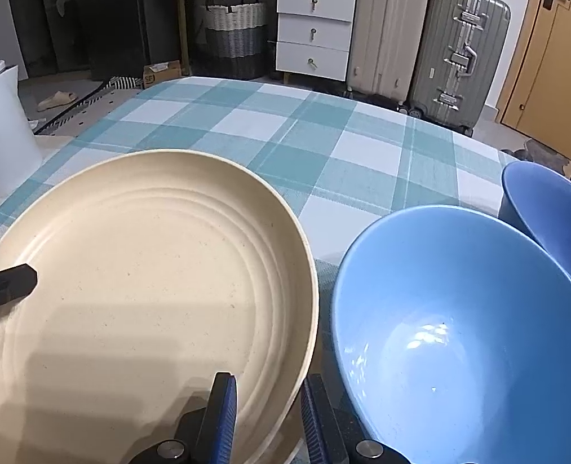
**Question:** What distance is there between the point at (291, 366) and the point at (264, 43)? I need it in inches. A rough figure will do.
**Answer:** about 82 inches

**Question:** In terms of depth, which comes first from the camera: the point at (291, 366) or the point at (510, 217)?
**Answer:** the point at (291, 366)

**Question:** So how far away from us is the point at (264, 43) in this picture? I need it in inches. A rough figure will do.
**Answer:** about 73 inches

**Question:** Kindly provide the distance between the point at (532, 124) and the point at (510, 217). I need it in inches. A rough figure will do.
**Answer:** about 95 inches

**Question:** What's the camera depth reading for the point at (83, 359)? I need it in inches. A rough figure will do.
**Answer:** about 6 inches

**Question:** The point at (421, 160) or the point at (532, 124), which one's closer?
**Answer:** the point at (421, 160)

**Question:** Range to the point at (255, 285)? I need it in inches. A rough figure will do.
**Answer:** about 7 inches

